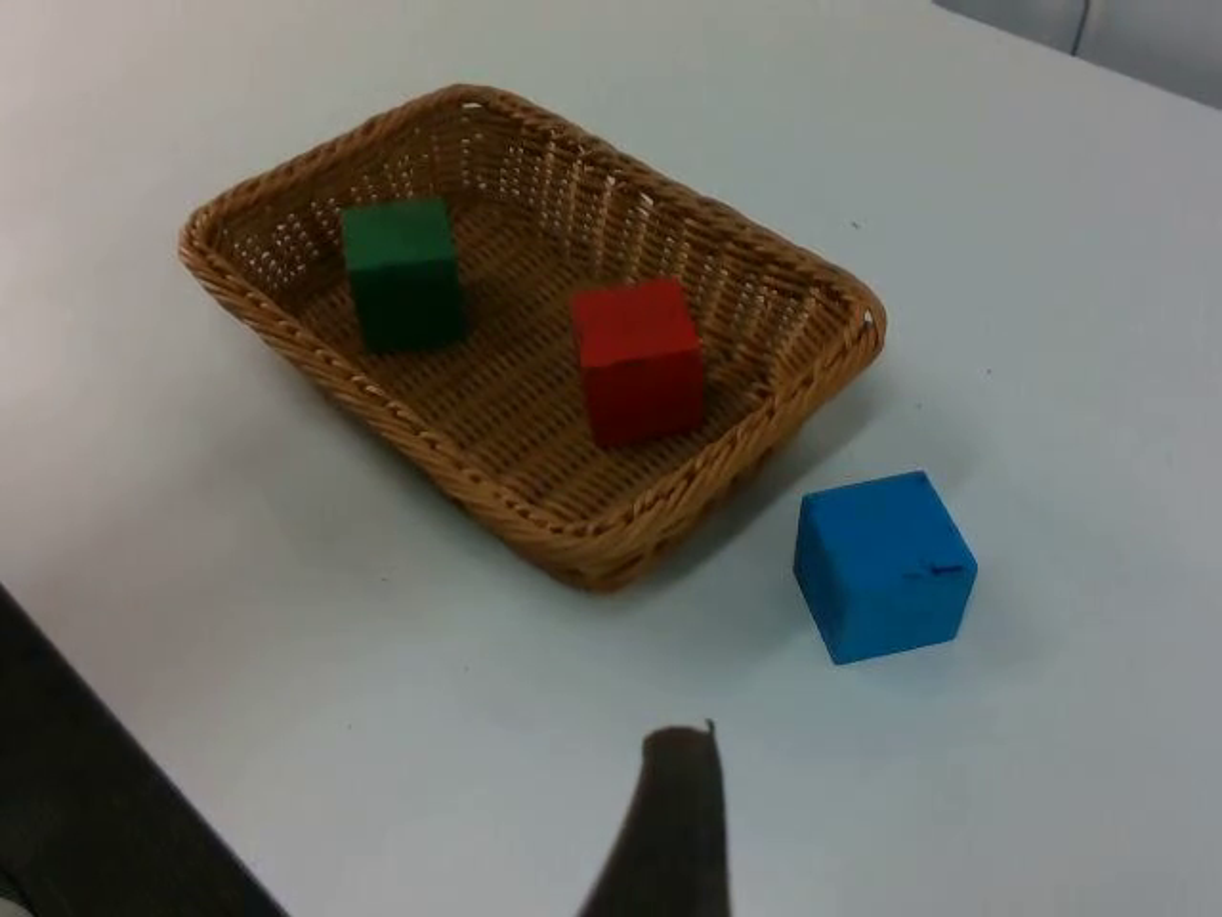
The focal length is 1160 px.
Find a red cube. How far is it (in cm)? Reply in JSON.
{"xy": [638, 344], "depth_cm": 48.2}
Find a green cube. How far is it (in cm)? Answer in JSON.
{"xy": [401, 258], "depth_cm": 52.7}
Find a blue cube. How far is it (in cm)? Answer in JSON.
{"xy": [884, 564], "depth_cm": 41.7}
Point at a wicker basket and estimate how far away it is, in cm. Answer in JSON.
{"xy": [558, 214], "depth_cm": 60.3}
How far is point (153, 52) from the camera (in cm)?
78.0
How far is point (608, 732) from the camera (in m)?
0.432
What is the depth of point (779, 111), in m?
0.707
